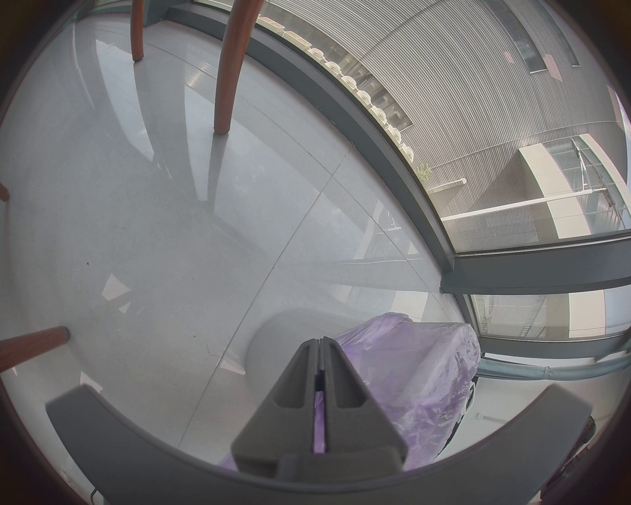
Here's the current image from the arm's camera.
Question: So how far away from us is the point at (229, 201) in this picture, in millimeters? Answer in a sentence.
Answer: That's 224 millimetres.

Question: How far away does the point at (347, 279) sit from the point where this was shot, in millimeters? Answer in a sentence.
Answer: The point at (347, 279) sits about 331 millimetres away.

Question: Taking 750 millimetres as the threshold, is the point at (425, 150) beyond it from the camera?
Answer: no

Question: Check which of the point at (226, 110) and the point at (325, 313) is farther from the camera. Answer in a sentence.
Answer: The more distant is the point at (325, 313).

